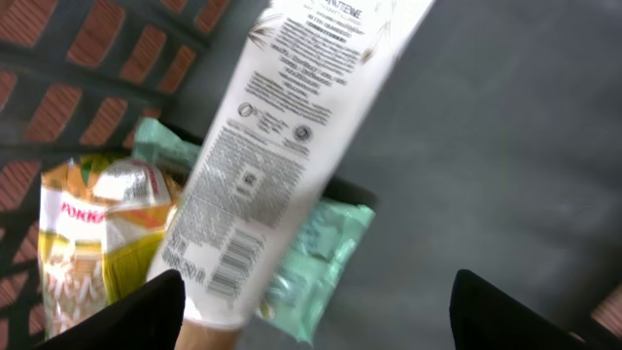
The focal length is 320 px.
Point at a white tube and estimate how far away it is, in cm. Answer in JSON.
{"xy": [325, 47], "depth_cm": 13.7}
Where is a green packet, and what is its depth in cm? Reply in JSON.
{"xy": [305, 278], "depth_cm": 16.5}
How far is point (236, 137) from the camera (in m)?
0.129
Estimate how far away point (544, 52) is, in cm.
15.4
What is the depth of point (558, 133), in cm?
15.5
